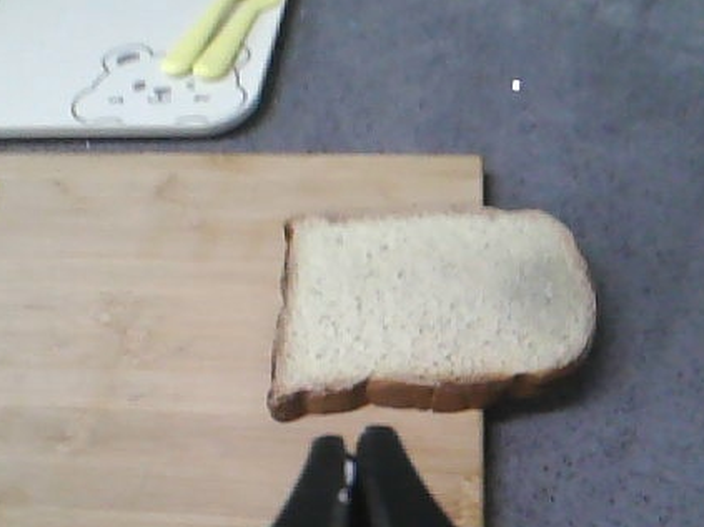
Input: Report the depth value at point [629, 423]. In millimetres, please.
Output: 344 millimetres from the camera.
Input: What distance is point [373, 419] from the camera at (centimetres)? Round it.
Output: 34 centimetres, roughly.
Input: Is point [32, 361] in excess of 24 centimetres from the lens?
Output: yep
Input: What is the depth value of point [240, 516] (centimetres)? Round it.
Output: Point [240, 516] sits about 31 centimetres away.
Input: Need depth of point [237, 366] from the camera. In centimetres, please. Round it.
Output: Roughly 36 centimetres.
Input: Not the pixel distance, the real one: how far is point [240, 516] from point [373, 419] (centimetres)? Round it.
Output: Somewhere around 7 centimetres.
